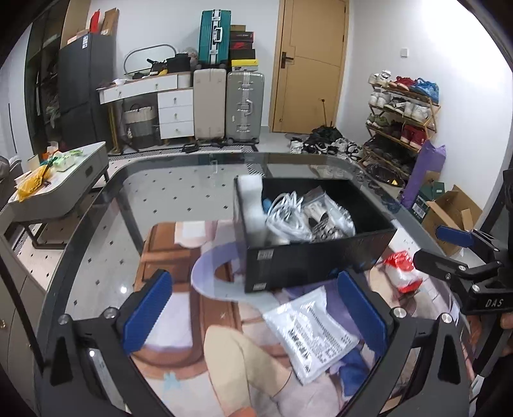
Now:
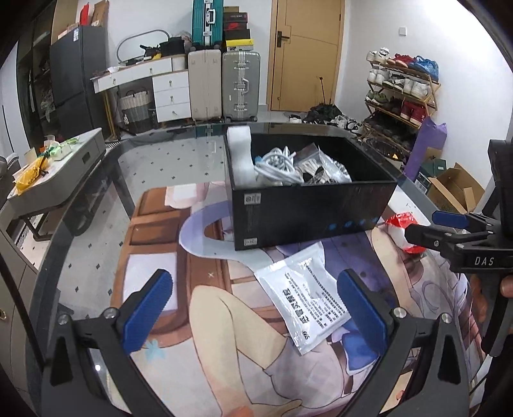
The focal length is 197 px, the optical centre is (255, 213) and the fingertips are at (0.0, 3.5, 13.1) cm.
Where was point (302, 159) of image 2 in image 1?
[307, 201]
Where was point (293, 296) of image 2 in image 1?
[297, 336]
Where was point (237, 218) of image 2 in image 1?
[249, 268]
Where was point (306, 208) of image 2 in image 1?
[312, 258]
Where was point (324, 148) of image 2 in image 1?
[330, 191]
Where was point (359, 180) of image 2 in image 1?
[362, 229]
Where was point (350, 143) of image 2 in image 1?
[355, 186]
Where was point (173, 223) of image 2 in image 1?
[184, 262]
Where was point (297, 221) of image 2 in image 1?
[303, 268]
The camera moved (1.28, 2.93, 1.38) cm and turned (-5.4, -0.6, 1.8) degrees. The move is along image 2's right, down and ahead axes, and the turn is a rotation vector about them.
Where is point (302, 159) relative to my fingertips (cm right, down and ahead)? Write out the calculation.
In image 1: (307, 201)
Lens distortion: too large to triangulate
Depth by eye ≈ 25.4 cm
Right of the camera ≈ 6.3 cm
Down from the camera ≈ -7.3 cm
Offset = (right, down, depth) − fingertips = (6.3, -7.3, 25.4) − (0.0, 3.5, 13.1) = (6.3, -10.8, 12.3) cm
Between the fingers? no
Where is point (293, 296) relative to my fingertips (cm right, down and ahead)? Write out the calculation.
In image 1: (297, 336)
Lens distortion: too large to triangulate
Depth by eye ≈ 15.3 cm
Right of the camera ≈ 3.1 cm
Down from the camera ≈ 7.0 cm
Offset = (right, down, depth) − fingertips = (3.1, 7.0, 15.3) − (0.0, 3.5, 13.1) = (3.1, 3.5, 2.2) cm
Between the fingers? no
